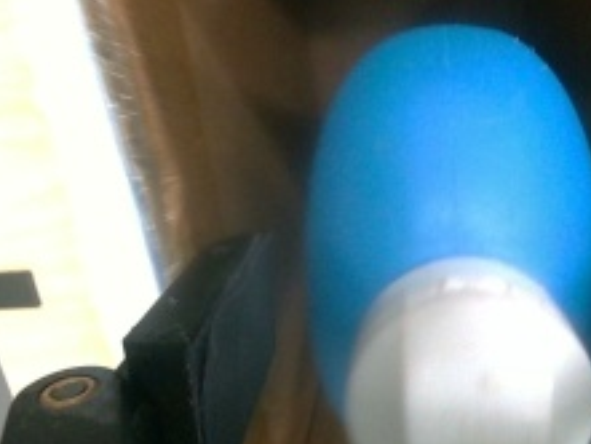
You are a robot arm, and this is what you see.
1. 0.1m — is point (512, 333) closer than that to the camera?
yes
2. Report the point-to-point distance between point (324, 220) and point (351, 57). I need it in meters. Digits only.
0.183
3. What distance separates point (375, 14) from point (113, 349), in meters? Digits only.
0.220
4. How much distance separates the camera from point (351, 57), in meters? Digits only.
0.248
5. What's the range from the camera to point (375, 14), in meters? Digits only.
0.240
